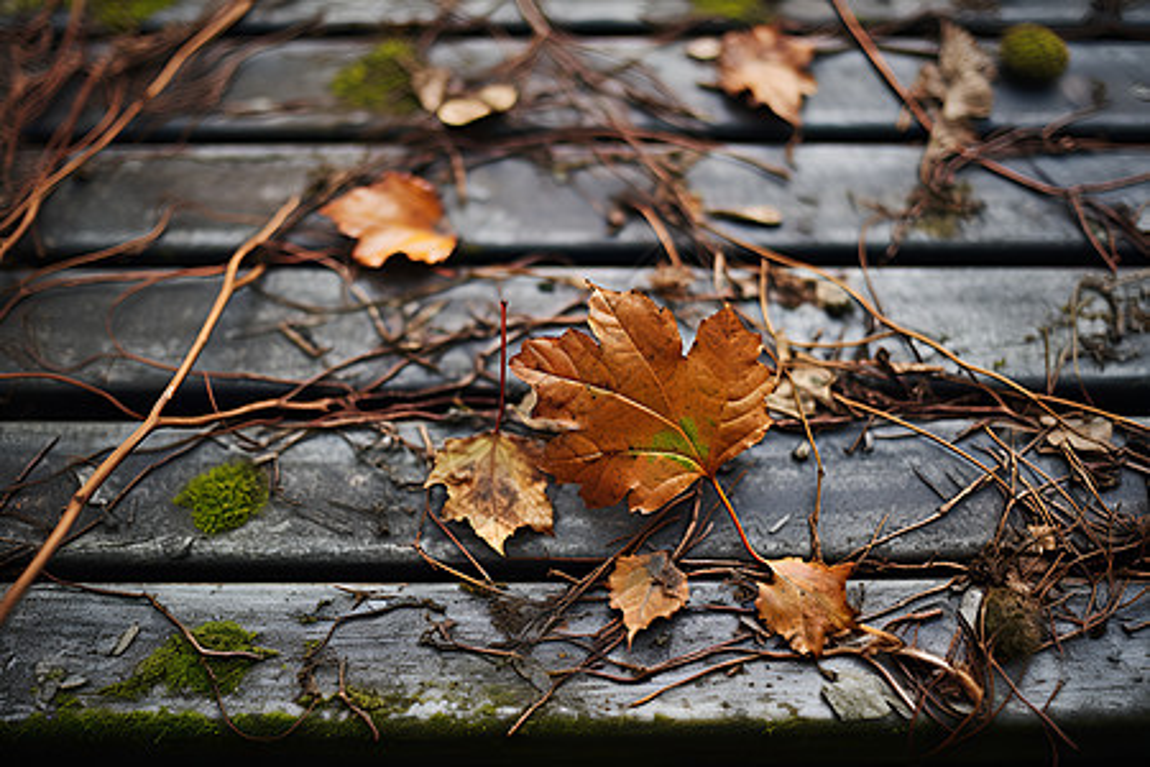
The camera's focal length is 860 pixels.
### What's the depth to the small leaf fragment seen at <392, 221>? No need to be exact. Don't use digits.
Forty centimetres

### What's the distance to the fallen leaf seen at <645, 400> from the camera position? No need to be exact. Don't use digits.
Thirty-one centimetres

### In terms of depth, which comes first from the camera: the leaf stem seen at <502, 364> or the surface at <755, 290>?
The leaf stem seen at <502, 364>

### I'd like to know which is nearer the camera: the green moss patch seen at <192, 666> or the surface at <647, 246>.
The green moss patch seen at <192, 666>

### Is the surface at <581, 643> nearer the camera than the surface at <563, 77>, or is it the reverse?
The surface at <581, 643>

